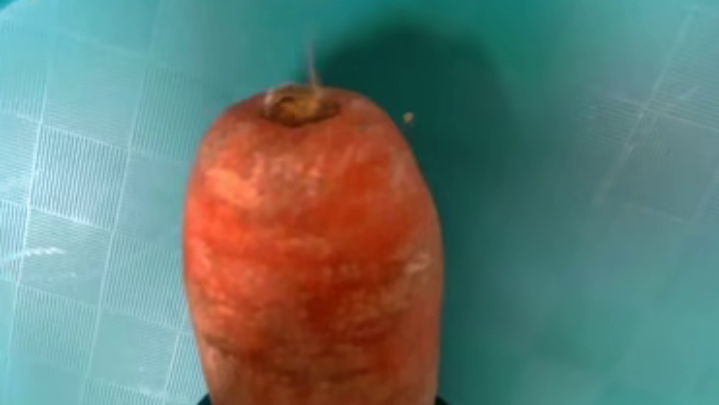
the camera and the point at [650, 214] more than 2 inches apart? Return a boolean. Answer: True
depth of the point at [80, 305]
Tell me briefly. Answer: The estimated depth of the point at [80, 305] from the camera is 3.7 inches.
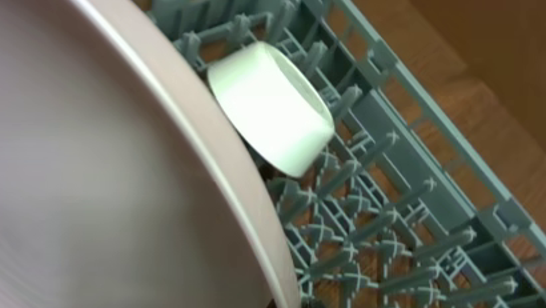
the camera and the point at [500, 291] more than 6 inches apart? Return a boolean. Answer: True
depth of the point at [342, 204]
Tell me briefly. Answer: The estimated depth of the point at [342, 204] from the camera is 16.4 inches.
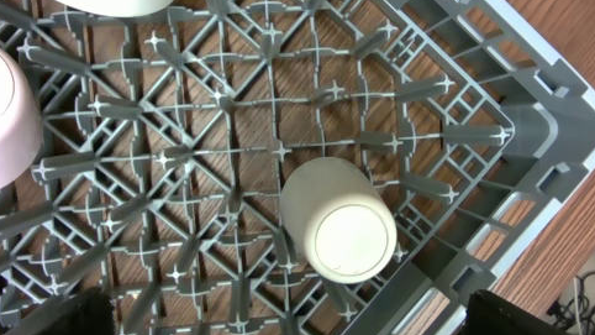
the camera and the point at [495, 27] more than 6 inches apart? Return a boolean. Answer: True
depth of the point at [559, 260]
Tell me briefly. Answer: The estimated depth of the point at [559, 260] from the camera is 15.3 inches.
